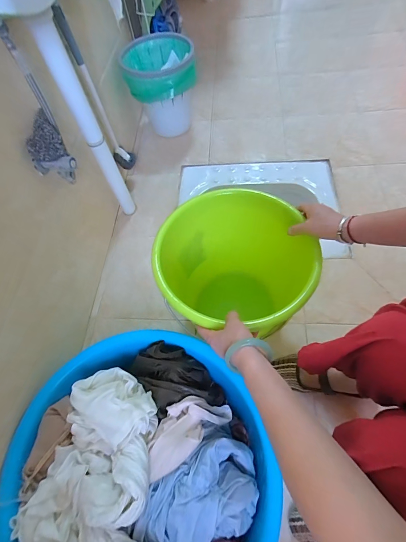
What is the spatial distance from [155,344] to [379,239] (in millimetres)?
456

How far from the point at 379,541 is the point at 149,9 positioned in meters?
1.460

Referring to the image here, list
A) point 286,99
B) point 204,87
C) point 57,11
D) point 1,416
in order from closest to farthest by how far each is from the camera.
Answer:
point 1,416
point 57,11
point 286,99
point 204,87

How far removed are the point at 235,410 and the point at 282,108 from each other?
1164 millimetres

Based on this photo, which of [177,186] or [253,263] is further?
[177,186]

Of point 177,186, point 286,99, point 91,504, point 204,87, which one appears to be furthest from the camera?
point 204,87

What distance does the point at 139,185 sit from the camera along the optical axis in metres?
1.070

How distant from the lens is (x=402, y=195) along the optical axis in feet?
3.076

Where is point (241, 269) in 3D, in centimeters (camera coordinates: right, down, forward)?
(11.0, -0.3, 80.1)

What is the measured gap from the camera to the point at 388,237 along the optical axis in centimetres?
42.6

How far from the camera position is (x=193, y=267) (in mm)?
756

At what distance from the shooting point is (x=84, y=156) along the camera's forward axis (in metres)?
0.797

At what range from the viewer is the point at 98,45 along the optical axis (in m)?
0.910

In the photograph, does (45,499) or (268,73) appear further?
(268,73)

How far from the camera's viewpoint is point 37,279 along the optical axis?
0.618 metres

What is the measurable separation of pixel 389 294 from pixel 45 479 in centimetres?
90.4

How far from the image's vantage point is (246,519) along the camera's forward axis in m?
0.465

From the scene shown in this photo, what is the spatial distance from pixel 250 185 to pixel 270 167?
109mm

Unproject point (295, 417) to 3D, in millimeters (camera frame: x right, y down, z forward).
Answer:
(97, 153, 289)

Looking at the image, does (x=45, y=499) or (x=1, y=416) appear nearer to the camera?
(x=45, y=499)

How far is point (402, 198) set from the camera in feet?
3.055

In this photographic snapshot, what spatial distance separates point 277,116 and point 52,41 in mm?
870

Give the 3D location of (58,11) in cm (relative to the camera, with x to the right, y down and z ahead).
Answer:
(-33.1, -59.4, 65.2)
